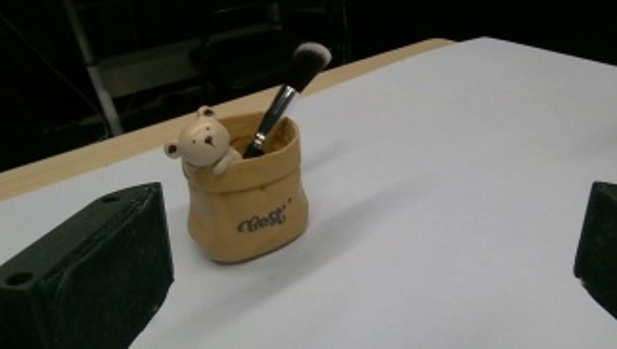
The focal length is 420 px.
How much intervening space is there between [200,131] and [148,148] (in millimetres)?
268

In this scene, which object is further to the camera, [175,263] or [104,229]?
[175,263]

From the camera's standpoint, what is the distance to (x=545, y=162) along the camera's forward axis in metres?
0.36

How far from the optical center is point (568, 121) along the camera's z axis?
416 mm

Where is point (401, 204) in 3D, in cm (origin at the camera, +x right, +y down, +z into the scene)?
(7.4, 2.4, 32.5)

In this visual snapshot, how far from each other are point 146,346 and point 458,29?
136.2cm

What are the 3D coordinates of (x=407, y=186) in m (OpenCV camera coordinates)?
(0.083, 0.011, 0.344)

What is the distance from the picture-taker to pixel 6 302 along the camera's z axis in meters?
0.06

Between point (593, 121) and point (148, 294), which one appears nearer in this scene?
point (148, 294)

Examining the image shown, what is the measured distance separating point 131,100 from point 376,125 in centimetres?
174.4

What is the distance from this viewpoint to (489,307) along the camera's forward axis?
0.770ft

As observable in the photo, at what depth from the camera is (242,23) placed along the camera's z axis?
1.79 meters

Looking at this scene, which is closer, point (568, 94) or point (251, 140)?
point (251, 140)

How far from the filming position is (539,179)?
33.6 cm

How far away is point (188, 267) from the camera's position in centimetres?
28.7

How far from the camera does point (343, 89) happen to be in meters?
0.53

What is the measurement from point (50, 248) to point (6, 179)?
449 mm

